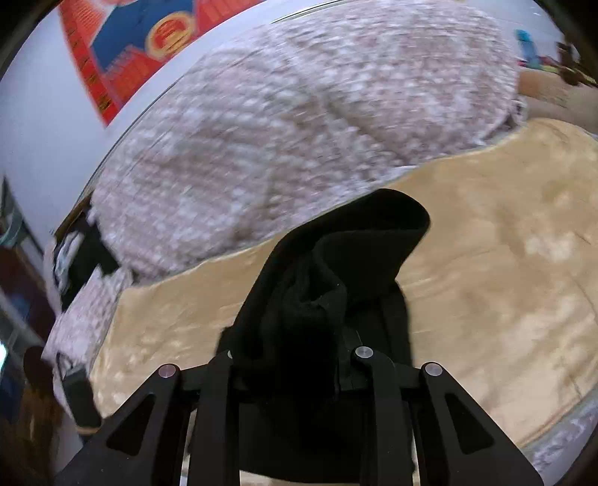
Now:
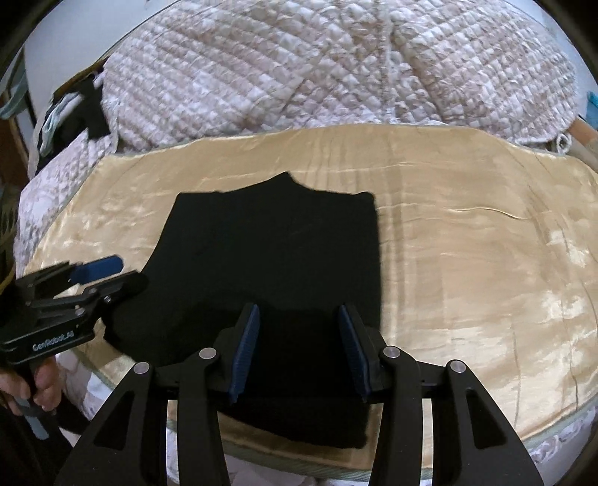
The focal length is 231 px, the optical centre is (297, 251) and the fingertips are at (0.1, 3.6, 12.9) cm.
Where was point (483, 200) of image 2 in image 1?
[452, 251]
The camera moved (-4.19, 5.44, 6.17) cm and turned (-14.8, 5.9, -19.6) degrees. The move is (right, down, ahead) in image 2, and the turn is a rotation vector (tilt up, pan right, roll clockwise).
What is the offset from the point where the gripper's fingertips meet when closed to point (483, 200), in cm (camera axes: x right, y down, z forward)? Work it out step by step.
Same point in image 1: (452, 251)
Lens distortion: too large to triangulate
Estimated depth ≈ 18.8 cm
Right of the camera ≈ 20.5 cm
Down from the camera ≈ -5.6 cm
Offset = (right, down, depth) - fingertips = (20.5, -5.6, 18.8) - (0.1, 3.6, 12.9) = (20.4, -9.2, 5.9) cm
Between the fingers? no
